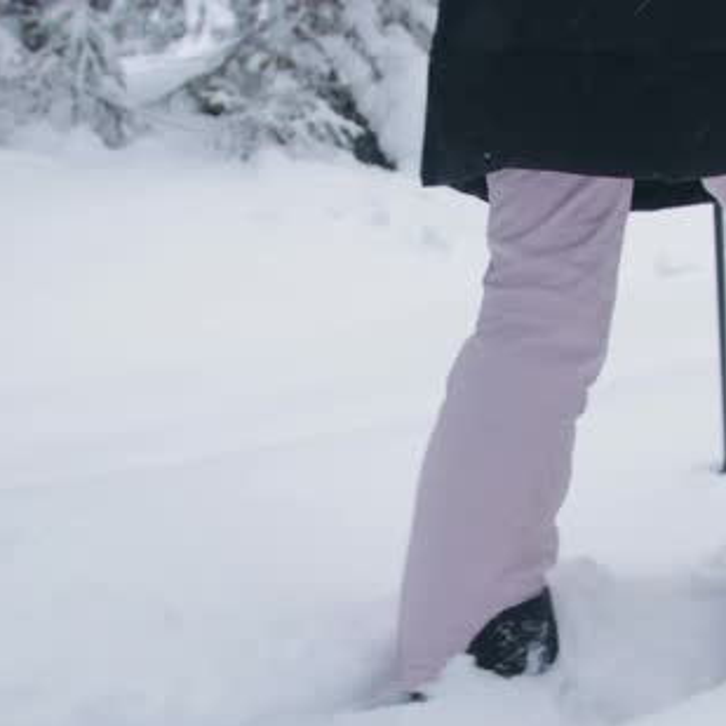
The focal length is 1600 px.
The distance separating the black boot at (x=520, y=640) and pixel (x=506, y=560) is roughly 0.10 m.
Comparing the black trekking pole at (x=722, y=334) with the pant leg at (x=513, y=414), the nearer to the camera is the pant leg.
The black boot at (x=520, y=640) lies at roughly 1.88 m from the camera.
